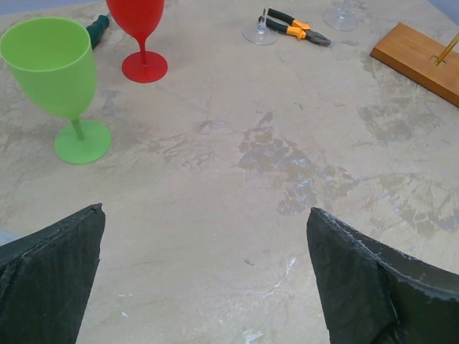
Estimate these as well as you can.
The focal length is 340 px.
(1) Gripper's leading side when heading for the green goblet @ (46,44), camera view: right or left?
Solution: Left.
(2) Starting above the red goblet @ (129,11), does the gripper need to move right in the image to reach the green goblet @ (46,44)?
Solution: No.
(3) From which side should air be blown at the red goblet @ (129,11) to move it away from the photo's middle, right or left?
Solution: Right.
